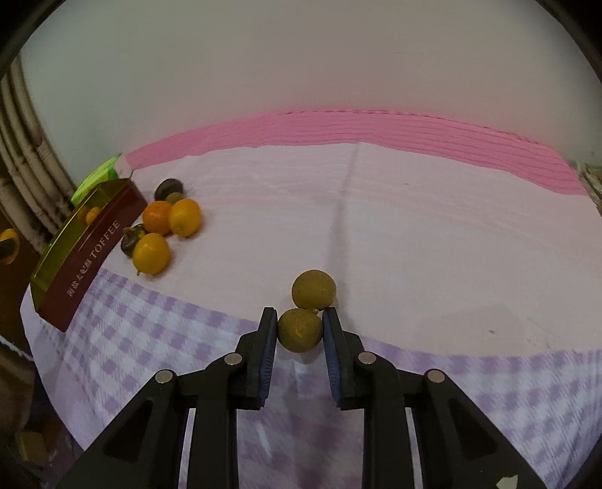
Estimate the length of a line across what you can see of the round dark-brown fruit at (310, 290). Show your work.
Actual size ≈ 2.4 cm
Endpoints: (291, 290), (335, 290)
Apparent size = 335 - 291 = 44 px
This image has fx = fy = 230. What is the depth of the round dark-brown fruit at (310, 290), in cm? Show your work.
Distance = focal length × actual size / apparent size = 230 × 2.4 / 44 = 12.5 cm
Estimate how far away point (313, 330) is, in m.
0.108
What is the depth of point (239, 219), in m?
0.221
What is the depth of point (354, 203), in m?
0.207
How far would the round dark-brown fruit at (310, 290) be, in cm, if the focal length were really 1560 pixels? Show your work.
Distance = focal length × actual size / apparent size = 1560 × 2.4 / 44 = 85.1 cm
